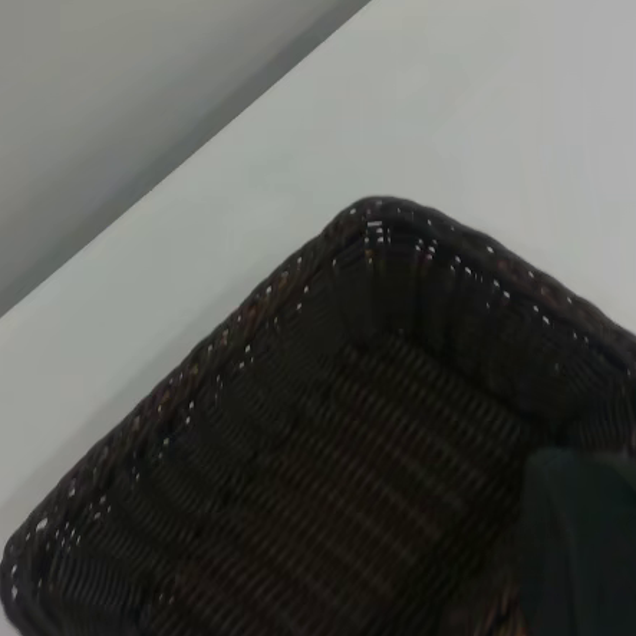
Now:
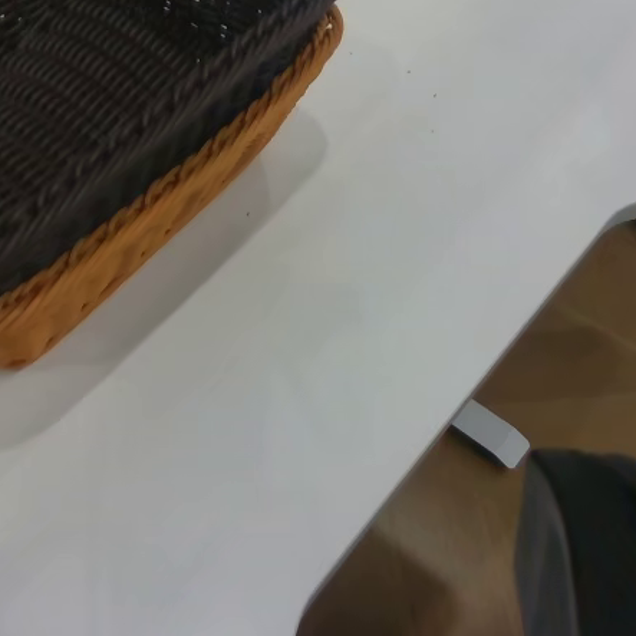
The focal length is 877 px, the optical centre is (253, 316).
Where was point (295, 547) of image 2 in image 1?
out of view
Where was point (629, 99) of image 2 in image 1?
out of view
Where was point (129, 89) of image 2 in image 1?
[420, 463]
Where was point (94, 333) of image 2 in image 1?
out of view
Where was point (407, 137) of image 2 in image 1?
out of view
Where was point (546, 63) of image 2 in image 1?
out of view
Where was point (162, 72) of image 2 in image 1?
[453, 438]
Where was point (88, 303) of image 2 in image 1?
out of view
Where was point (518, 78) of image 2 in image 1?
out of view
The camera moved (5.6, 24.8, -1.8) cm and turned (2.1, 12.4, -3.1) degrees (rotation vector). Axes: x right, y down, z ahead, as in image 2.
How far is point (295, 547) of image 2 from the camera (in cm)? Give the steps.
Match in image 1: out of view, so can't triangulate
Depth by eye ≈ 40.2 cm
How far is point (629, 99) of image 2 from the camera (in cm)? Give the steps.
Match in image 1: out of view, so can't triangulate
Depth by eye ≈ 59.3 cm
